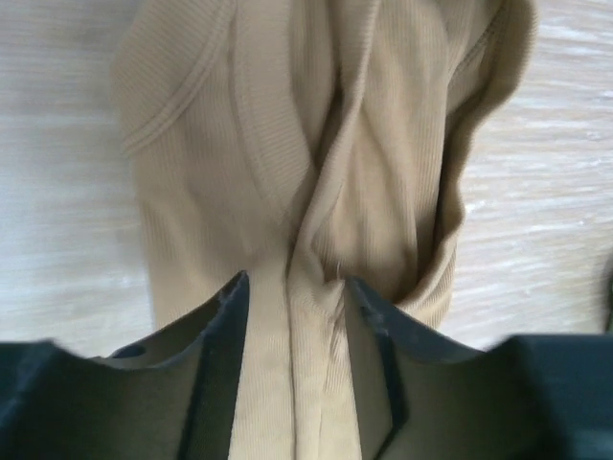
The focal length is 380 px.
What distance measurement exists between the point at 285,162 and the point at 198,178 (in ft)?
0.12

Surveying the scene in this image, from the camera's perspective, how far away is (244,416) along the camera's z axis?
8.14 inches

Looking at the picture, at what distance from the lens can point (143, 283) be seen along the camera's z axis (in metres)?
0.16

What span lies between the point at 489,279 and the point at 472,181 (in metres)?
0.07

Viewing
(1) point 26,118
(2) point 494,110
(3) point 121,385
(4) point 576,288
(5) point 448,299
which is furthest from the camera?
(4) point 576,288

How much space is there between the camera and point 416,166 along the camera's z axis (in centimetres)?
17.9

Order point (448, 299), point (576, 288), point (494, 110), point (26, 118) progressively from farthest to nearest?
point (576, 288), point (448, 299), point (494, 110), point (26, 118)

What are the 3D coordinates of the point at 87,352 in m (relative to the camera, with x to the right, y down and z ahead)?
(-0.096, 0.052, 0.162)

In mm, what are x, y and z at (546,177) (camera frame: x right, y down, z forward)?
(141, -32, 220)

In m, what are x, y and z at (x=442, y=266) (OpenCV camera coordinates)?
(0.075, 0.019, 0.208)

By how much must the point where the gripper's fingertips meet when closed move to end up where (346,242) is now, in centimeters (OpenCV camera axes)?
(2.3, -1.3, 3.8)

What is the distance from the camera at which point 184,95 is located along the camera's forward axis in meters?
0.14

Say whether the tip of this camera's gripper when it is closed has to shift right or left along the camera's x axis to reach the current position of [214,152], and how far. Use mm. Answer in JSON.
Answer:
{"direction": "left", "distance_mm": 33}

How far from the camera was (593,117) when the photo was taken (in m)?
0.21

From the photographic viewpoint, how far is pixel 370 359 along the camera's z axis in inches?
3.38

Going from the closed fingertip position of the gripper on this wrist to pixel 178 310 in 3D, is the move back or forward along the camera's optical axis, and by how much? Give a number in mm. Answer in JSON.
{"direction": "forward", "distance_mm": 19}

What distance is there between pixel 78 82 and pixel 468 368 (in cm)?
14.0

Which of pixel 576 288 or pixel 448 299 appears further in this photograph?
pixel 576 288

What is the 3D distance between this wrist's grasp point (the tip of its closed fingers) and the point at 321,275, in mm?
40

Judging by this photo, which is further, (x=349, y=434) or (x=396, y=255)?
(x=349, y=434)

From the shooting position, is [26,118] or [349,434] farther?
[349,434]

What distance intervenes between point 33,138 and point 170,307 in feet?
0.27

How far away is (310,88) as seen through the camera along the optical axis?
0.509 feet

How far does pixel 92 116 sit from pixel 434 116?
5.47 inches

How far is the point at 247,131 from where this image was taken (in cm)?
14.9

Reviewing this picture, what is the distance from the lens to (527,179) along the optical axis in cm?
21.5

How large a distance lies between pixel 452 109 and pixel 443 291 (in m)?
0.10
